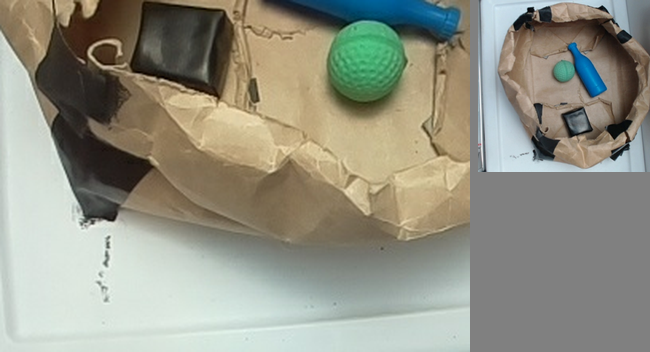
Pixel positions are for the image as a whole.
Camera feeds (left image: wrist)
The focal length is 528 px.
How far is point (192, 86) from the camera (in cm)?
26.9
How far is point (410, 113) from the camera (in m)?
0.291
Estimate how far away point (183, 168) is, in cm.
18.5
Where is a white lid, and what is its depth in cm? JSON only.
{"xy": [273, 307], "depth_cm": 28.6}
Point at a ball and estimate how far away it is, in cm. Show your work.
Position in the image: (367, 61)
Edge pixels: (367, 21), (367, 102)
Span in pixels = 102 − 21 = 81 px
Real span ≈ 4.0 cm
Distance = focal length × real span / span in pixels = 528 × 4.0 / 81 = 26.1 cm
